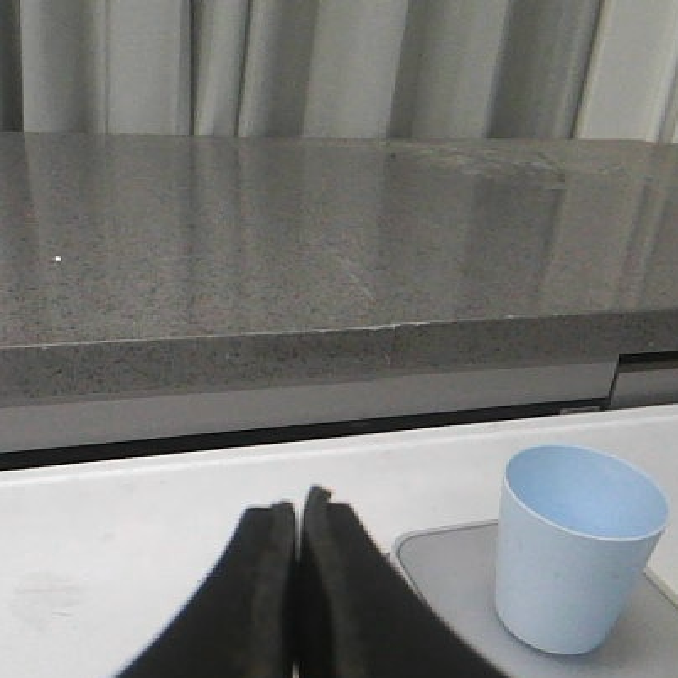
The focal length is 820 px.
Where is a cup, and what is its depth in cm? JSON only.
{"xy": [559, 591], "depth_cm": 37.6}
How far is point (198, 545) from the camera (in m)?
0.51
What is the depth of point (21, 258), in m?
0.66
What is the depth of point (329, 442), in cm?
62.8
